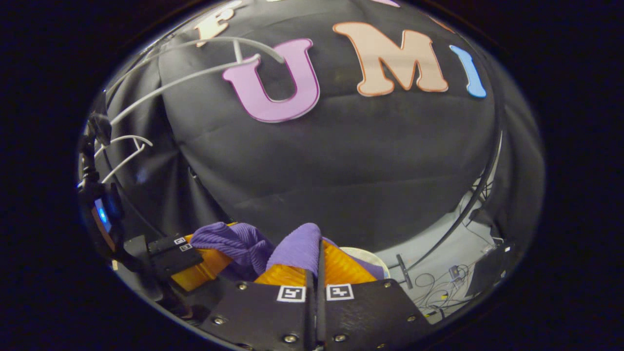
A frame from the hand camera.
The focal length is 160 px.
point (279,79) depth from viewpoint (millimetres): 359
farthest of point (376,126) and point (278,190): point (278,190)
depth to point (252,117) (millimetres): 429
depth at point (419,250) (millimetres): 828
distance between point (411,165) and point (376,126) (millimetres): 220
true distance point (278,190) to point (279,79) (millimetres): 450
